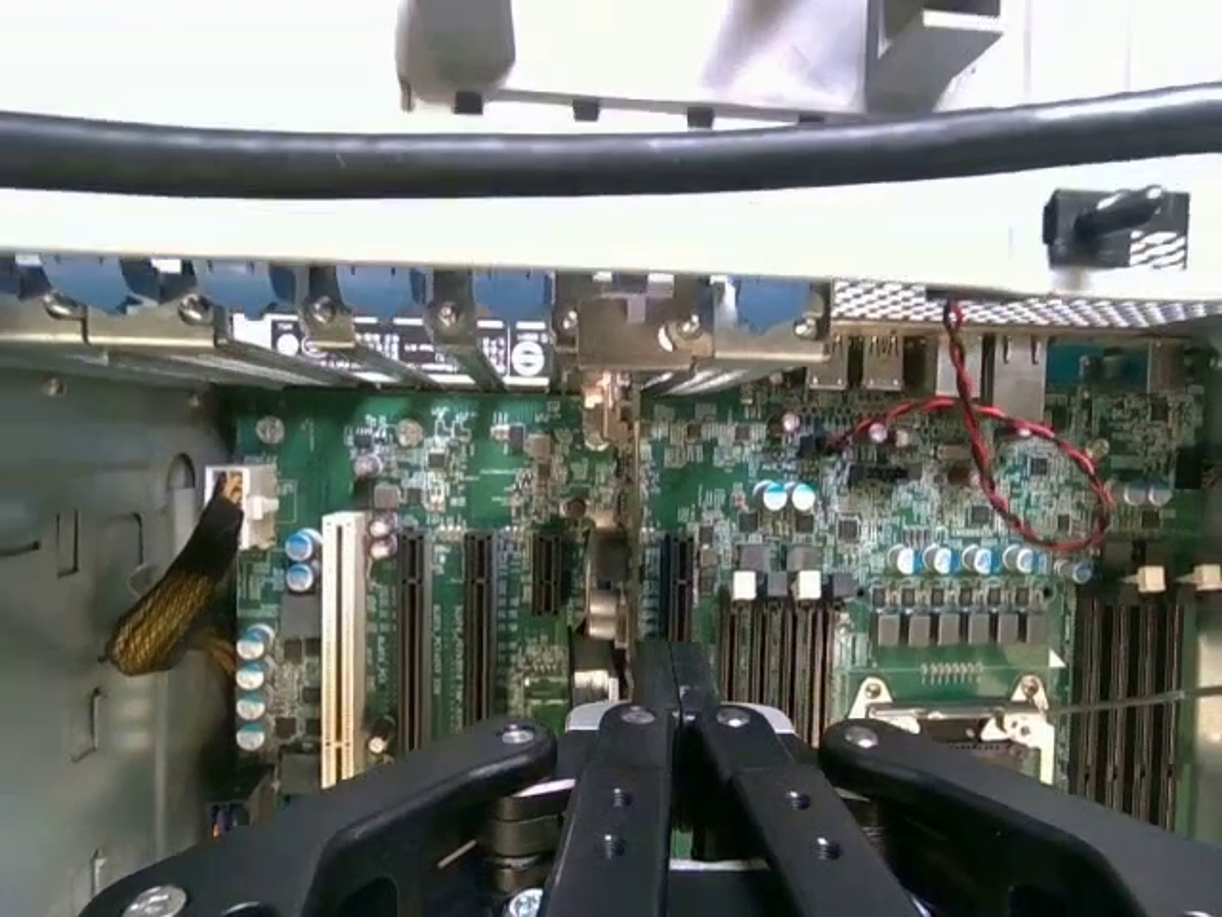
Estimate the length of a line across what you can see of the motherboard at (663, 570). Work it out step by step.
Real size ≈ 31.1 cm
Edge pixels: (240, 572), (1190, 569)
Size in pixels = √((1190 - 240)² + (572 - 569)²) = 950 px
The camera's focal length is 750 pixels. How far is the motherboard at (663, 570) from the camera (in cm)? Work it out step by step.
Depth = focal length × real size / size in pixels = 750 × 31.1 / 950 = 24.6 cm
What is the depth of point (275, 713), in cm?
23.0
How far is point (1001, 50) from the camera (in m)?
0.27
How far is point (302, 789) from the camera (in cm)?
22.6
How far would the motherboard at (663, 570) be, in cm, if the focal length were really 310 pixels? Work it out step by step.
Depth = focal length × real size / size in pixels = 310 × 31.1 / 950 = 10.1 cm
